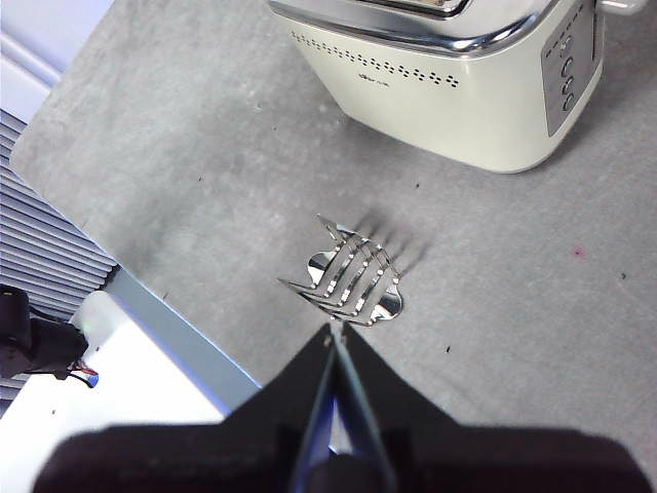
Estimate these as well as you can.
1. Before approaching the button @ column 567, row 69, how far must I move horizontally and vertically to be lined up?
16.2 cm right and 6.9 cm up to line up with the button @ column 567, row 69.
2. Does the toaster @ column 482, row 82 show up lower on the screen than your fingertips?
No.
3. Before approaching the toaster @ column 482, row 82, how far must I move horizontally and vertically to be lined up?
9.5 cm right and 6.1 cm up to line up with the toaster @ column 482, row 82.
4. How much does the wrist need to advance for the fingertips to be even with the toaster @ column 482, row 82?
21.8 cm.
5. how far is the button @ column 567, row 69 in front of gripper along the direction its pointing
I'd say 24.6 cm.
